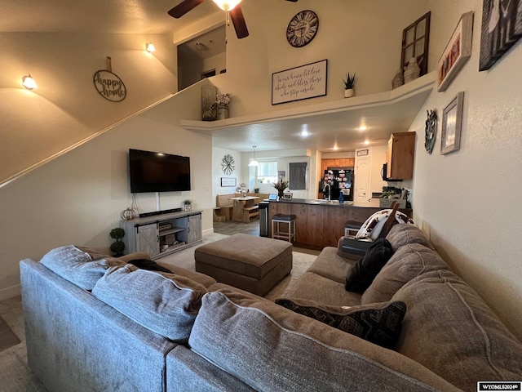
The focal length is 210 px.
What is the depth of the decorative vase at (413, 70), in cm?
259.4
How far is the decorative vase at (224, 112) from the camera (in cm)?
441.0
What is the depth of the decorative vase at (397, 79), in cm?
282.6
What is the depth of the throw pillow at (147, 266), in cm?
137.0
